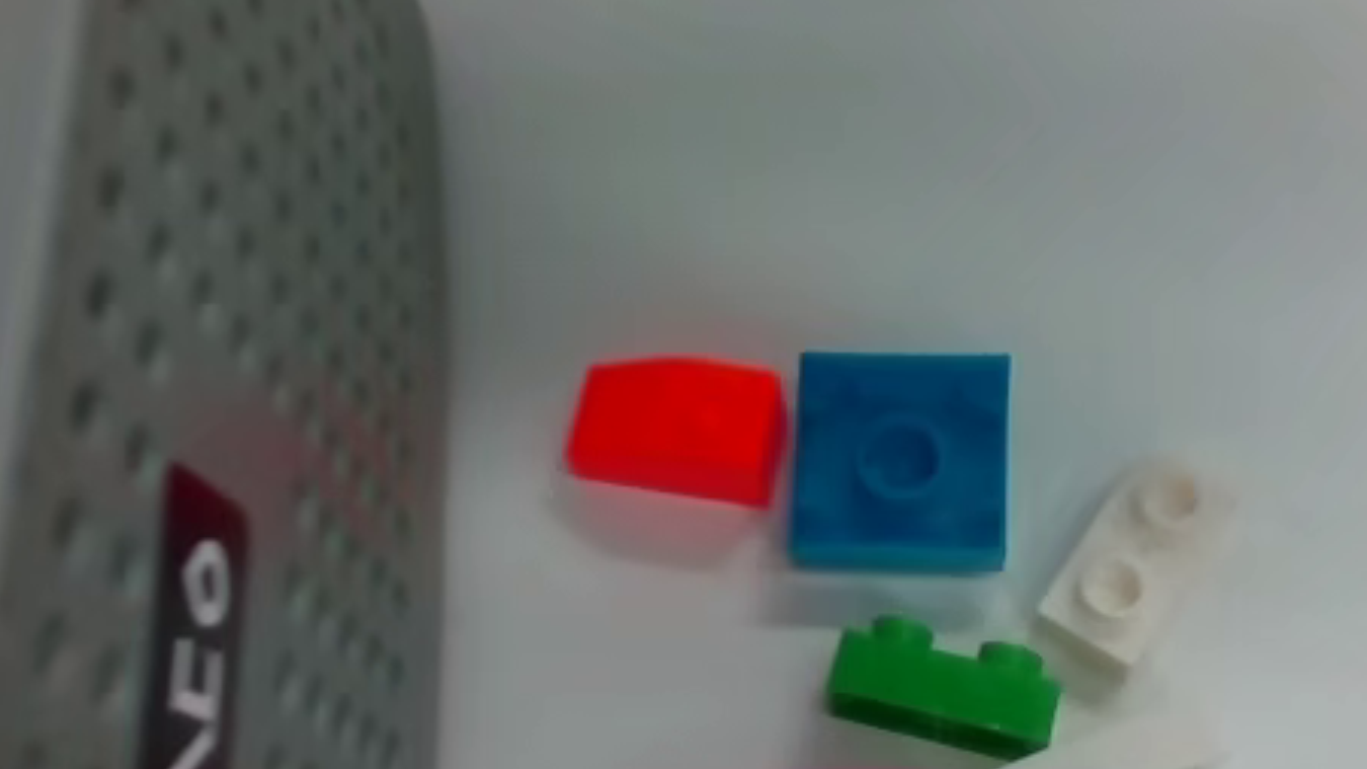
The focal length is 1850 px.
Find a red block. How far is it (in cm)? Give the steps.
Location: (685, 427)
Endpoints: (580, 409), (784, 441)
Size in pixels = √((784 − 580)² + (441 − 409)²) = 206 px
Physical size ≈ 3.2 cm
Depth = focal length × physical size / size in pixels = 1850 × 3.2 / 206 = 28.7 cm
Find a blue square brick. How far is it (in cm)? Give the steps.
Location: (900, 433)
Endpoints: (897, 570), (902, 357)
Size in pixels = √((902 − 897)² + (570 − 357)²) = 213 px
Physical size ≈ 3.3 cm
Depth = focal length × physical size / size in pixels = 1850 × 3.3 / 213 = 28.7 cm
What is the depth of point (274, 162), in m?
0.209
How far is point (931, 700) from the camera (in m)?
0.256
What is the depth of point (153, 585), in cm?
16.8
